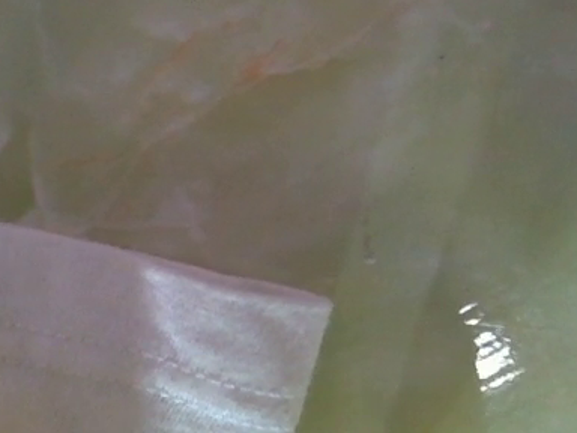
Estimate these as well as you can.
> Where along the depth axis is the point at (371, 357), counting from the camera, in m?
It's roughly 0.091 m from the lens.
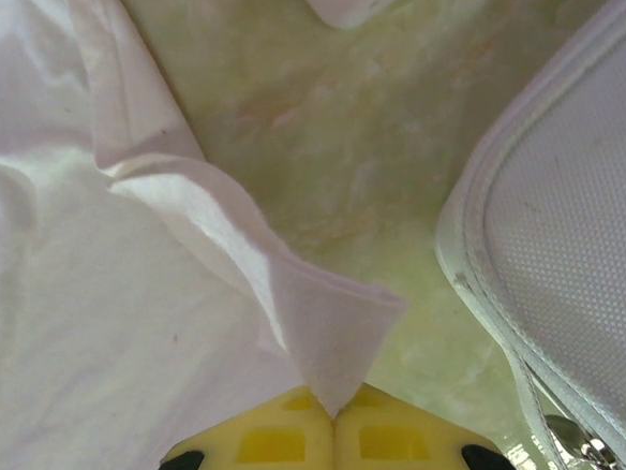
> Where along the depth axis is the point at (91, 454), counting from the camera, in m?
It's roughly 0.225 m from the lens.
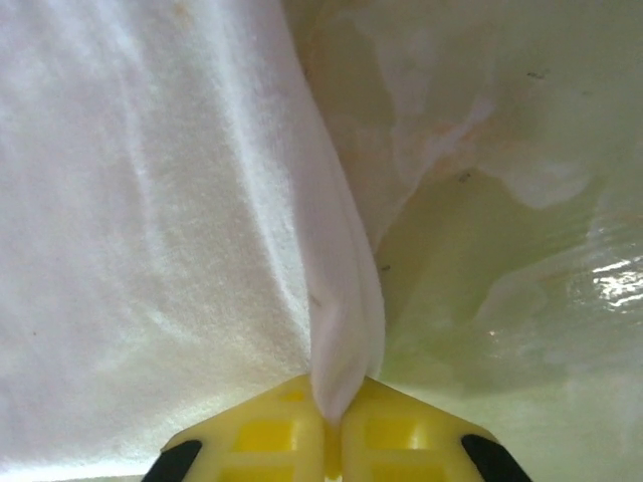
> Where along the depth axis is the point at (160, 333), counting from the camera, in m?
It's roughly 0.104 m from the lens.
